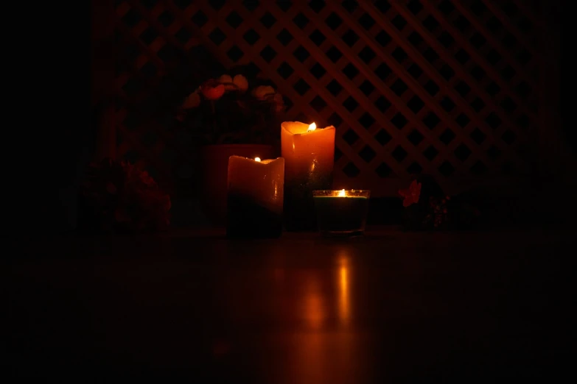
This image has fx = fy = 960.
**How much does the short pillar candle at 255,197 measure along its longest side?**
Maybe 0.10m.

**How long is the lit candle at 305,170?**
That's around 0.15m.

**What's the short pillar candle at 255,197's width?**
Roughly 0.07m.

**Give your best guess for how wide the dried flower at 124,198 is.**
Looks like 0.13m.

**Width of the lit candle at 305,170 please.**
Something like 0.07m.

**Which one is less deep in the scene, the short pillar candle at 255,197 or the flower arrangement at 233,111?**
Looks like the short pillar candle.

**Report the depth value at the lit candle at 305,170.**
Close to 1.35m.

